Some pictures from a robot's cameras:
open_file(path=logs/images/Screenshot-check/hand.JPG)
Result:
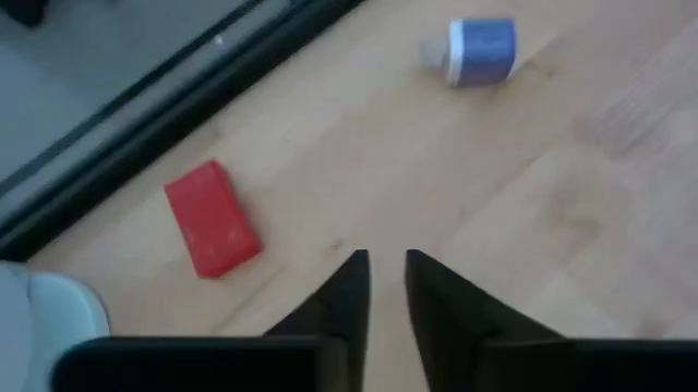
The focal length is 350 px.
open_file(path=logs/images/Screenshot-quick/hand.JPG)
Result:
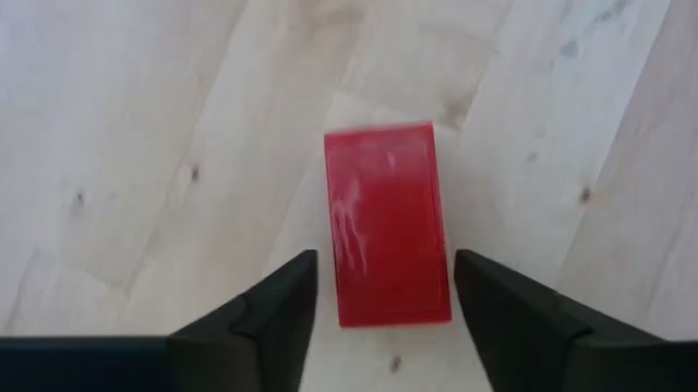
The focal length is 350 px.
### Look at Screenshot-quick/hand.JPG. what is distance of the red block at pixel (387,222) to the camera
Approx. 93 mm.

